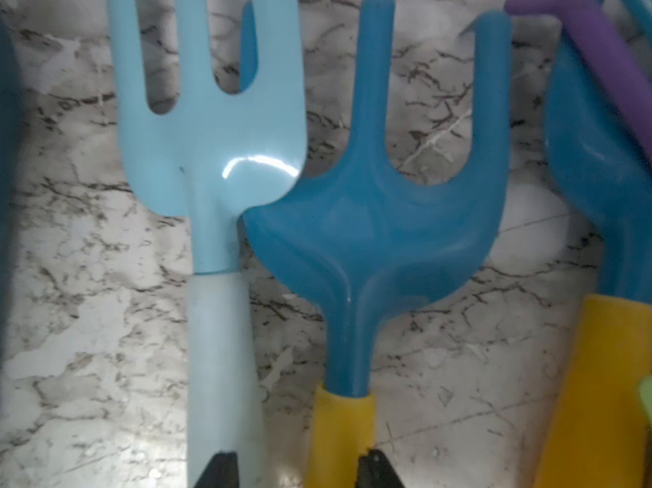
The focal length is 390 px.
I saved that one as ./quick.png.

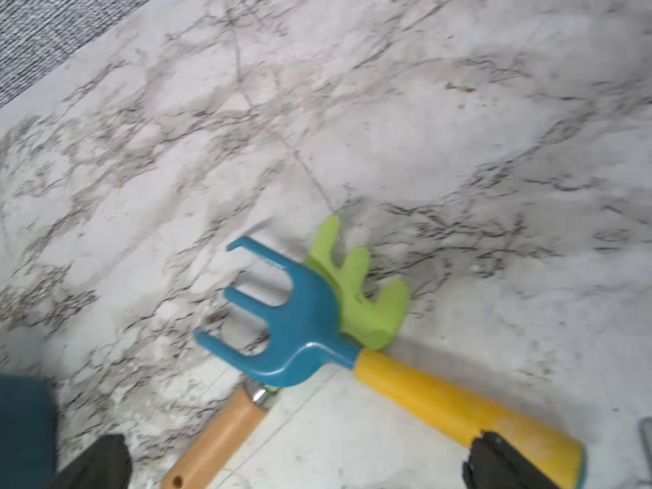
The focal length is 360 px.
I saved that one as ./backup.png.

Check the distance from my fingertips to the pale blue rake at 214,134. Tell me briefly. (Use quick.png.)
From the end effector fingertips to the pale blue rake at 214,134 it is 8.7 cm.
